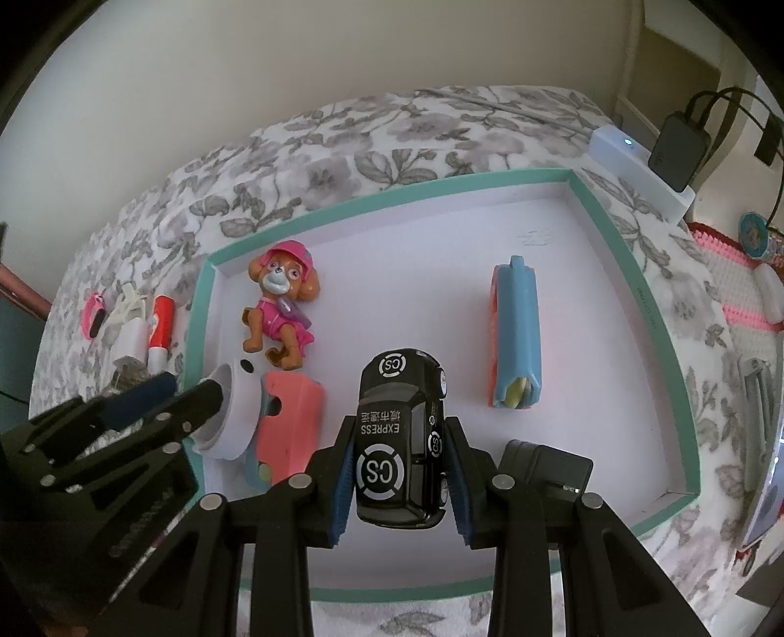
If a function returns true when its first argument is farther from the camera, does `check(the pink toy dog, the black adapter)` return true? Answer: yes
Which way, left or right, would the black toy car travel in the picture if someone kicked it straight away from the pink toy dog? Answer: right
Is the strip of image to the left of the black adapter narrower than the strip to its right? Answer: no
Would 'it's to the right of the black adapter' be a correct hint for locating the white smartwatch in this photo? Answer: no
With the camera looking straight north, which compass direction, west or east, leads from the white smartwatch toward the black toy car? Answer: east
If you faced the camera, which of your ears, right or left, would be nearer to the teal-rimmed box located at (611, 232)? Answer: left
